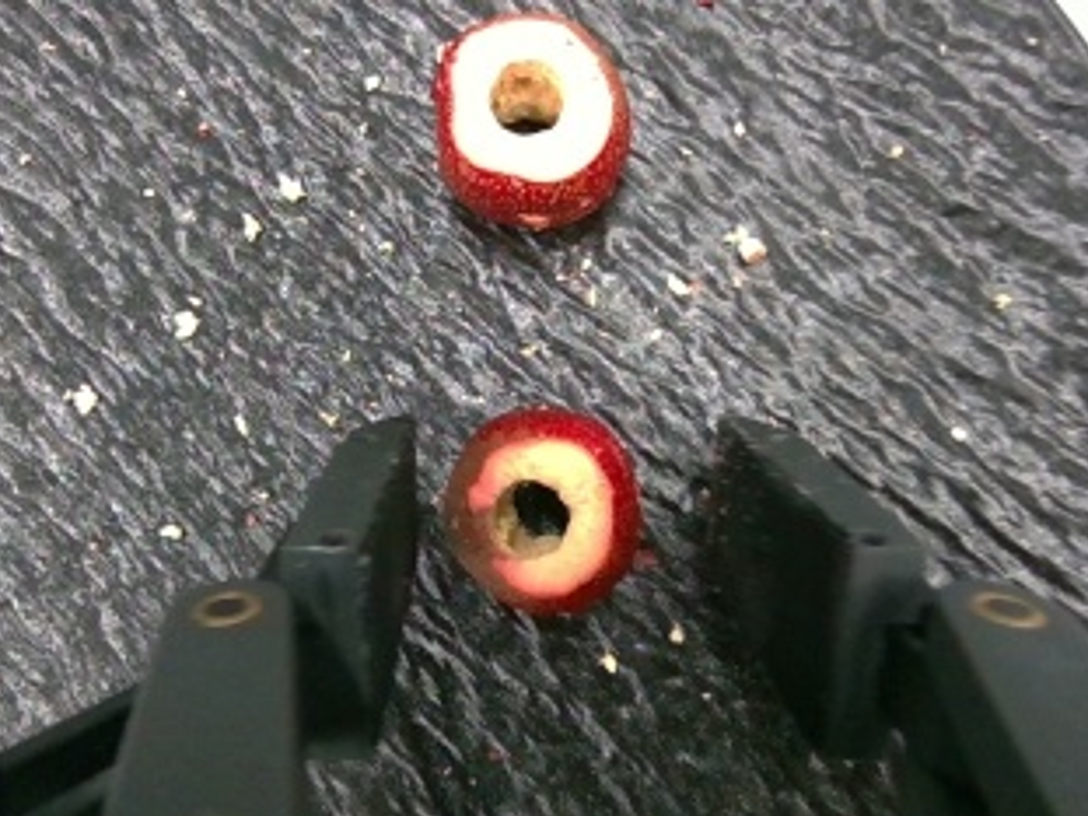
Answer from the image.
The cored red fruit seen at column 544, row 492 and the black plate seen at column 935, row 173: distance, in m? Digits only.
0.07
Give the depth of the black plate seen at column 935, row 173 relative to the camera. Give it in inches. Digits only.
4
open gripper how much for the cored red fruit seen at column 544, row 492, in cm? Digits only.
3
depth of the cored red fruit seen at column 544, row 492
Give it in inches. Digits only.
4
